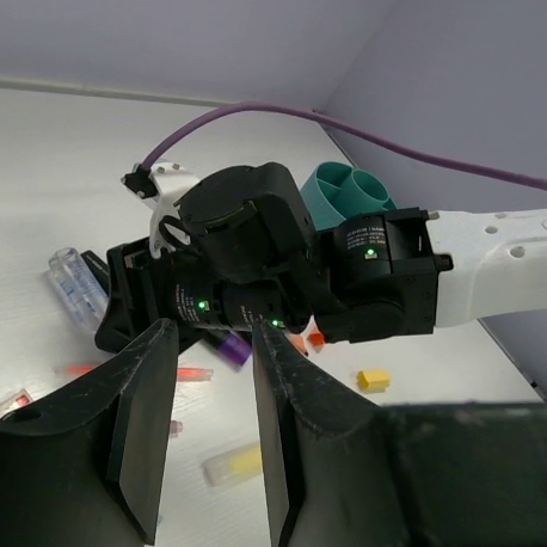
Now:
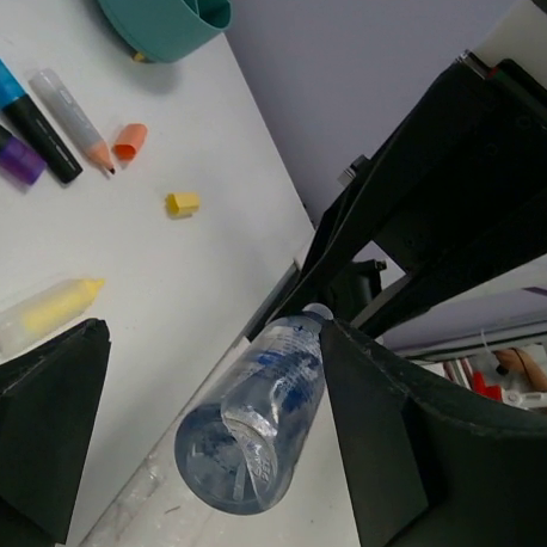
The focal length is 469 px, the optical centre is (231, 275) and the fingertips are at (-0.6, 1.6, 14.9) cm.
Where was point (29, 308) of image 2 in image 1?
[235, 454]
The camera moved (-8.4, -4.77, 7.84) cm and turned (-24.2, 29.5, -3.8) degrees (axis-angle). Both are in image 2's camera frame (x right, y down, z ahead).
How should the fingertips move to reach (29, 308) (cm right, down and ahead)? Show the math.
Same point in image 1: (235, 454)
Lens distortion: small
Without the rotation = (235, 454) rotated by (24.2, -29.5, 3.8) degrees = (-30, 245)
Parallax in y = 245 - 308 = -63 px
Pixels from centre = 245 - 275 = -30 px
Depth = (focal length · move down - pixels from centre · move ahead) / parallax = (469 · (-4.77) - (-30) · 7.84) / (-63) = (-2237.13 - (-235.2)) / (-63) = -2001.93 / (-63) = 31.8 cm
Right of the camera ≈ -13.8 cm
Down from the camera ≈ 2.3 cm
Offset = (right, down, depth) - fingertips = (-13.8, 2.3, 31.8) - (-0.6, 1.6, 14.9) = (-13.2, 0.7, 16.9) cm
Between the fingers? no
